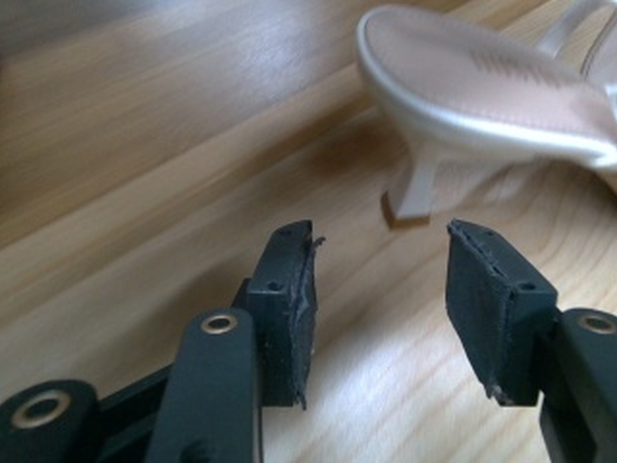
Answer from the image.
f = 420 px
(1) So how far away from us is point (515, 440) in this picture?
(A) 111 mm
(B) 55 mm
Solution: (A)
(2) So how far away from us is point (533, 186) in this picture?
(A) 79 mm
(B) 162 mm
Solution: (B)
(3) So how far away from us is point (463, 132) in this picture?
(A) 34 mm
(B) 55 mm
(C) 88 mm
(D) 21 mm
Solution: (C)
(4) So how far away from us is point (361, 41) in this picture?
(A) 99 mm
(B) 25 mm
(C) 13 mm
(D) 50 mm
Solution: (A)
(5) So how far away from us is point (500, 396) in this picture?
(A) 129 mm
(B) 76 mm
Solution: (B)
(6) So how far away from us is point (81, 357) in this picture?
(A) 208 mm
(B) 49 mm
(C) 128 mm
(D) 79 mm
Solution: (C)
